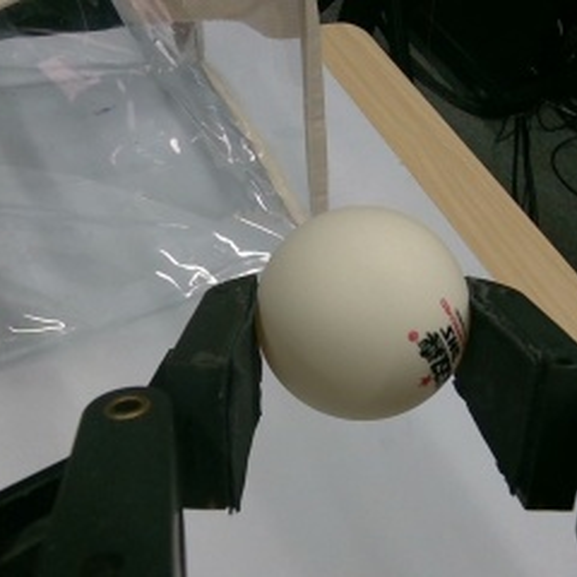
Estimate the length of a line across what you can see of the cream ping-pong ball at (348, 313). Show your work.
Physical size ≈ 3.4 cm
Endpoints: (258, 313), (467, 313)
Size in pixels = 467 - 258 = 209 px
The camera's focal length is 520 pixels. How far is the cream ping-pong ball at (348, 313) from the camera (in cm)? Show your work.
Depth = focal length * physical size / size in pixels = 520 * 3.4 / 209 = 8.5 cm
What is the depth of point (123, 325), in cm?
28.9
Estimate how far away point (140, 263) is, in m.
0.312
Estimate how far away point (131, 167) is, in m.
0.350
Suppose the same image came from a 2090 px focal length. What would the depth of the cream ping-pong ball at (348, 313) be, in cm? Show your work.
Depth = focal length * physical size / size in pixels = 2090 * 3.4 / 209 = 34.0 cm
